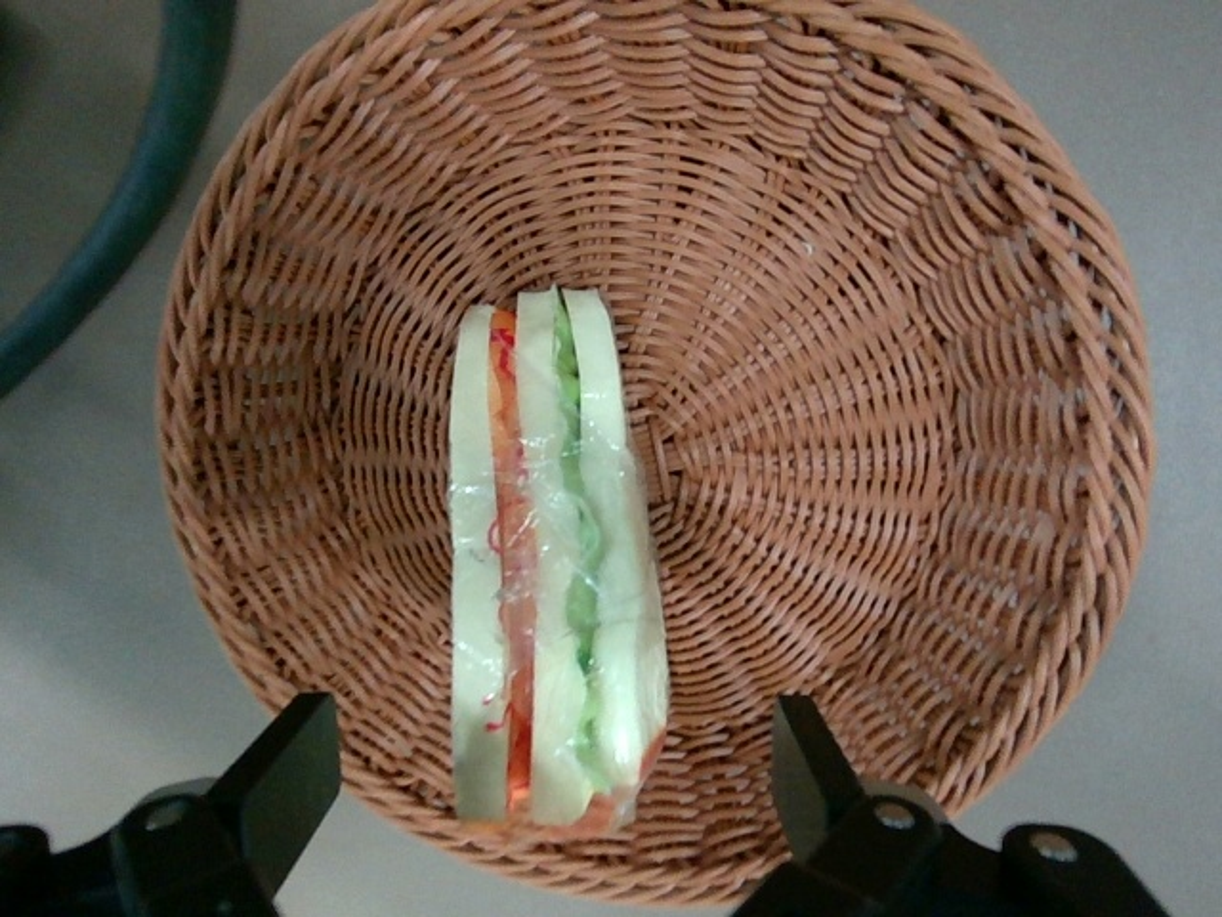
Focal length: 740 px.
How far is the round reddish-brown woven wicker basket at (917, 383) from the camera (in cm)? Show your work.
Actual size ≈ 29.0 cm
Edge pixels: (161, 452), (1152, 452)
Size in pixels = 1152 - 161 = 991 px
Depth = focal length × actual size / size in pixels = 740 × 29.0 / 991 = 21.7 cm
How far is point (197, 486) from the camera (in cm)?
24.1
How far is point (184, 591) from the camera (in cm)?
31.8
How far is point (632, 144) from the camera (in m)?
0.231
